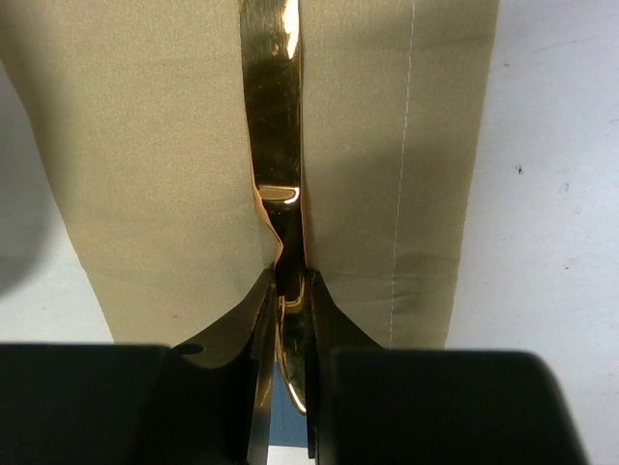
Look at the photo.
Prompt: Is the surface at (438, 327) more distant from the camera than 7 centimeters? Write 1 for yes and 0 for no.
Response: 1

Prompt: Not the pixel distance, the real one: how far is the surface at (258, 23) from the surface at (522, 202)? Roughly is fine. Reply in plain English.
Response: Approximately 10 centimeters.

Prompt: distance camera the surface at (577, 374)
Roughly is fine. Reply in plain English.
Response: I'd say 16 centimeters.

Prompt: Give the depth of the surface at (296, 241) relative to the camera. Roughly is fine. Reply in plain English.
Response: Roughly 14 centimeters.

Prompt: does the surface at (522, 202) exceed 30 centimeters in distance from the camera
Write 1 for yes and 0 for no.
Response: 0

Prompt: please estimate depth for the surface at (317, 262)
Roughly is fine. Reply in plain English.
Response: 14 centimeters or so.

